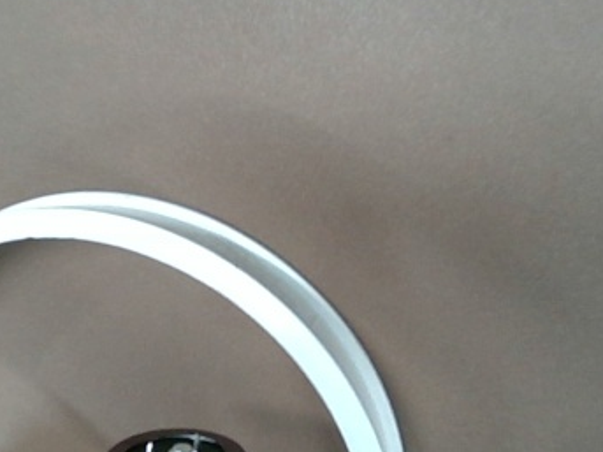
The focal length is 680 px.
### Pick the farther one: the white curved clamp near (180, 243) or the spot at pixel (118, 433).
The spot at pixel (118, 433)

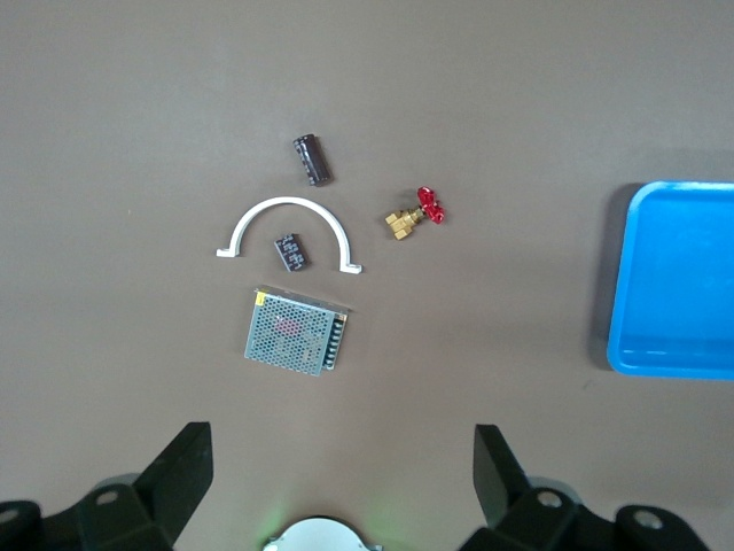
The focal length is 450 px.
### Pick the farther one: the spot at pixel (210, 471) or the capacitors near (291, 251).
The capacitors near (291, 251)

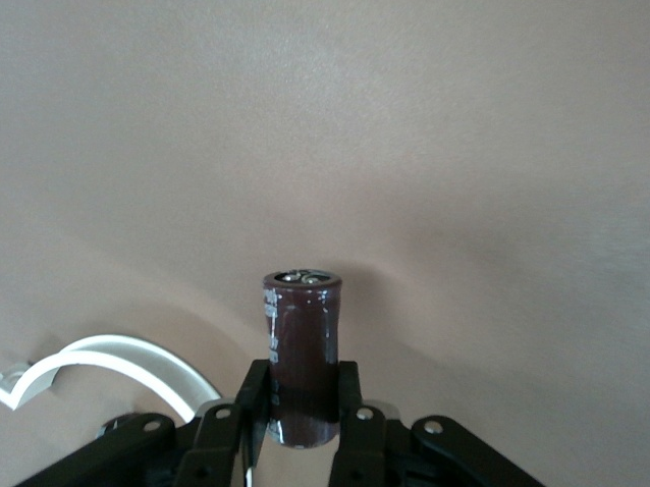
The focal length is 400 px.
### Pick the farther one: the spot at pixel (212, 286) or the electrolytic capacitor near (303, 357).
The spot at pixel (212, 286)

